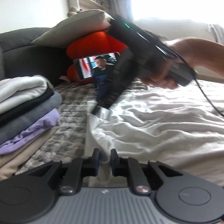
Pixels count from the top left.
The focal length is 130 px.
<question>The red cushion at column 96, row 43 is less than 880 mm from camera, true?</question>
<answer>Yes.</answer>
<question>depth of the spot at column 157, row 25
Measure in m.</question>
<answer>1.698 m.</answer>
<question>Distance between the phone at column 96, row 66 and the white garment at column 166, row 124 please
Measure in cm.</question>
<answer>30.5 cm.</answer>
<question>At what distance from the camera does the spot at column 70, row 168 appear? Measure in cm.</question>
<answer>8.2 cm.</answer>
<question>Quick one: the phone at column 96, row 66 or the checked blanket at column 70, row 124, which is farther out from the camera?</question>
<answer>The phone.</answer>
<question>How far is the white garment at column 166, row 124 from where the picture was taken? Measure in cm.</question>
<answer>20.6 cm.</answer>
